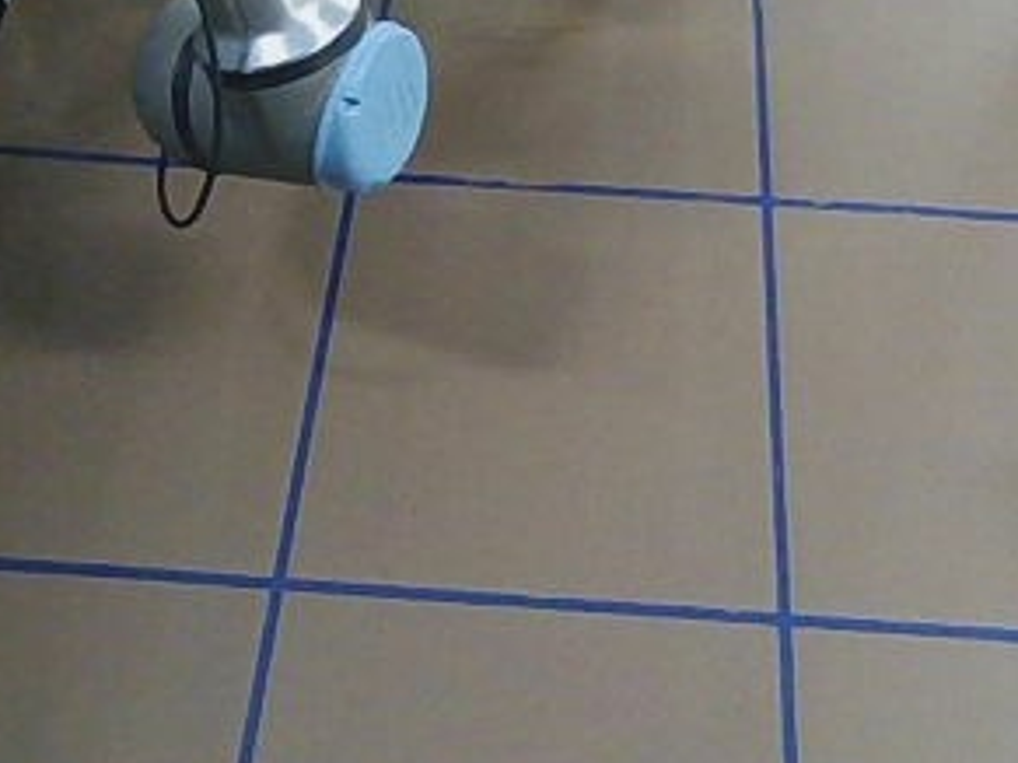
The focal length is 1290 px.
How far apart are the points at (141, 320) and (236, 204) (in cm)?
14.4
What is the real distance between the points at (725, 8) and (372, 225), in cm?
45.9
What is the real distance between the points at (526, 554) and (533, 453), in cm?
9.0
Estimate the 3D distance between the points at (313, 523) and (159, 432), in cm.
15.8
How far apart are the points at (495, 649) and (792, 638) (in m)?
0.229
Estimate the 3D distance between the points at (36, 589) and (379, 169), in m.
0.453
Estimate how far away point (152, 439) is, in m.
1.087
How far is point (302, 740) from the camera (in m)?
0.952
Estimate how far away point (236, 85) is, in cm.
82.8
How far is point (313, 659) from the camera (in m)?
0.984
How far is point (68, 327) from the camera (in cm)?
115.5
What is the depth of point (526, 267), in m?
1.188
